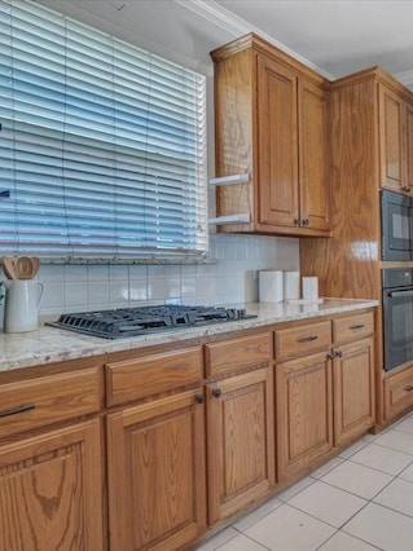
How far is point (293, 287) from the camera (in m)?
2.826
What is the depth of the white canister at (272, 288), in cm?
270.9
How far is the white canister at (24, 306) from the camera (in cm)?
157.1
